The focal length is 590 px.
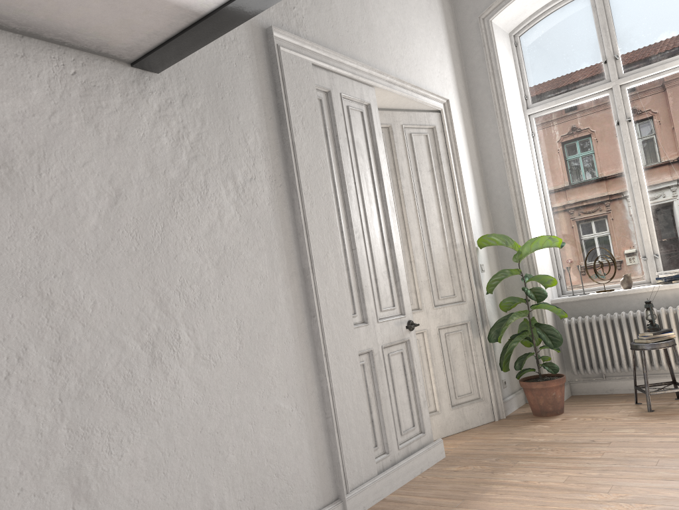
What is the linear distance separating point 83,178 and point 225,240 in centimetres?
78

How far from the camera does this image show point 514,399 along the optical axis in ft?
18.0

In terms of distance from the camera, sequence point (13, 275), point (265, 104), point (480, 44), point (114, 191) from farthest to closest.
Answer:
point (480, 44)
point (265, 104)
point (114, 191)
point (13, 275)

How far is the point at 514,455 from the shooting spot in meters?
4.07

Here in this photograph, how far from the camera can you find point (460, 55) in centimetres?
597

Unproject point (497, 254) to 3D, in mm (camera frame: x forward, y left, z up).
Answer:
(5832, -1568, 54)

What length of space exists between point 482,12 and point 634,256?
2.78 metres

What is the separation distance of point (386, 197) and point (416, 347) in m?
1.13

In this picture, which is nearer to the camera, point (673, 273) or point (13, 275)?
point (13, 275)

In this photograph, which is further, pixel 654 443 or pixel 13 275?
pixel 654 443

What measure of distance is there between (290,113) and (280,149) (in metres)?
0.27

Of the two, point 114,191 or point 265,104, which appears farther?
point 265,104

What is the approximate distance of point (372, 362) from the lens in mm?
3876

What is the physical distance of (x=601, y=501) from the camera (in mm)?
3059

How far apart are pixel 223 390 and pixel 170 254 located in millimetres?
695

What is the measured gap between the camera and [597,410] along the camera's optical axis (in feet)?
16.2

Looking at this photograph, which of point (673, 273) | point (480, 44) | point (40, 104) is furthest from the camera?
point (480, 44)

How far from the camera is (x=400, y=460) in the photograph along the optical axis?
3.92 meters

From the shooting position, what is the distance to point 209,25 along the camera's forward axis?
2.45 m

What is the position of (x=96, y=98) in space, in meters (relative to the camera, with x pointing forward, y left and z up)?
(2.54, 1.05, 0.70)

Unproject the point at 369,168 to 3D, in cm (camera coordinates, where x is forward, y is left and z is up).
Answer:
(429, -22, 67)

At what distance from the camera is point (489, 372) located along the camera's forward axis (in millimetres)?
5182

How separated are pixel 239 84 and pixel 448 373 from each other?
2997 millimetres
